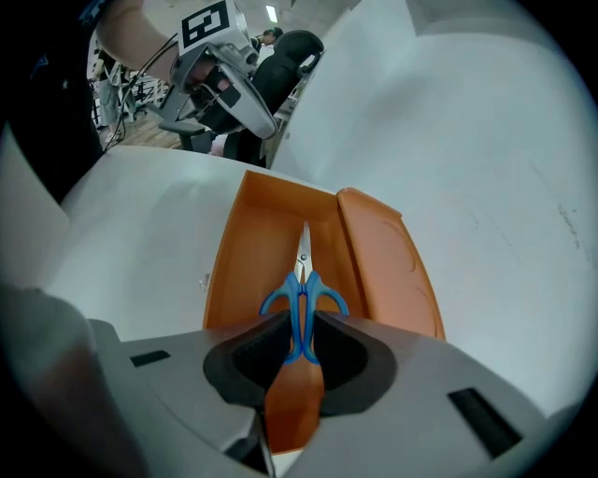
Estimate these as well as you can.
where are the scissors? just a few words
in the open orange box
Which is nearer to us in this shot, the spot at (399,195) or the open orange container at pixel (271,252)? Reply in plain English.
Checking the spot at (399,195) against the open orange container at pixel (271,252), the one with less depth is the open orange container at pixel (271,252).
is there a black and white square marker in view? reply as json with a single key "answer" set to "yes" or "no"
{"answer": "yes"}
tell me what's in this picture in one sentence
a gripper is reaching over an open orange box with blue-handled scissors in it on a white surface, with another device carrying a black and white marker in the background.
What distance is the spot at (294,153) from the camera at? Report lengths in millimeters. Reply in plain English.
The distance from the camera to the spot at (294,153) is 541 millimeters.
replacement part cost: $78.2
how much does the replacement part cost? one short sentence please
the replacement part costs $78.2.
